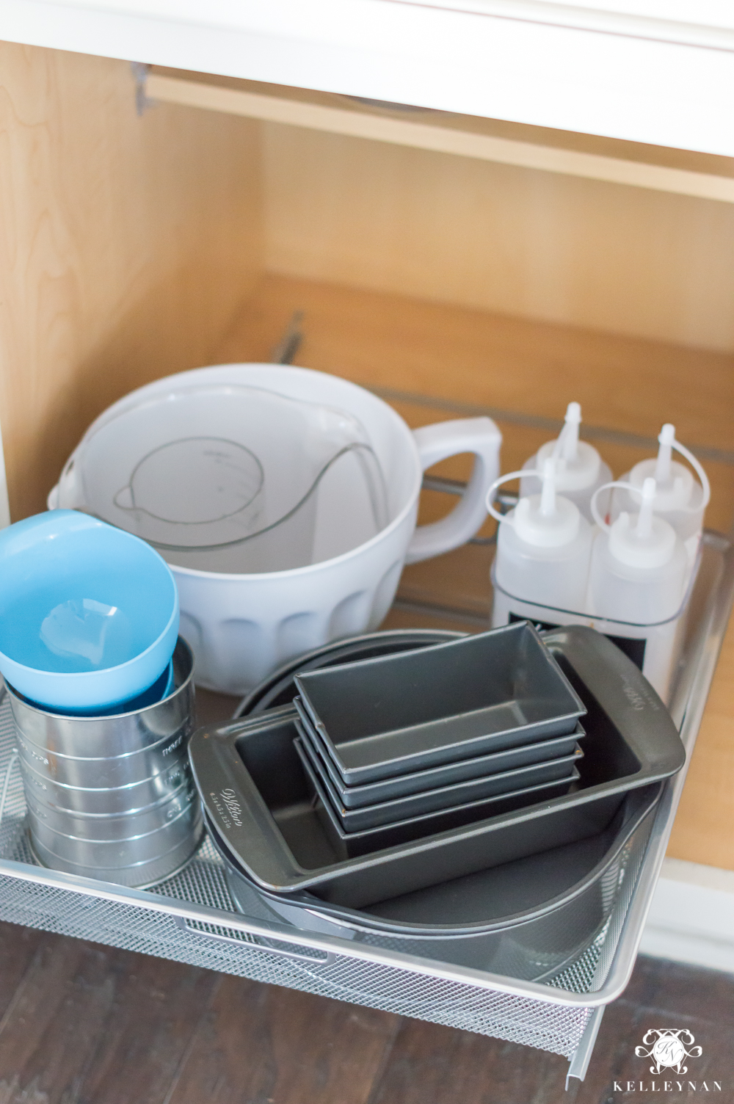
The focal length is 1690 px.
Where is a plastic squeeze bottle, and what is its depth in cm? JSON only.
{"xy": [640, 585], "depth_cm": 107.8}
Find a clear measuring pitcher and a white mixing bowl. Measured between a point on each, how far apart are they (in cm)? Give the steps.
Clear measuring pitcher: at (236, 479), depth ≈ 116.8 cm
White mixing bowl: at (326, 583), depth ≈ 105.9 cm
Offset in the image plane ≈ 9.5 cm
Depth offset = 116.8 − 105.9 = 10.9 cm
Total distance = √(offset in the image plane² + depth offset²) = √(9.5² + 10.9²) = 14.5 cm
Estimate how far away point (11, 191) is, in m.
1.001
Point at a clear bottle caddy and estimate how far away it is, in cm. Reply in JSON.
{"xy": [624, 634], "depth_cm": 109.5}
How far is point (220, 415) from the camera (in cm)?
119.4
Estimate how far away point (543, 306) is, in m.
1.464
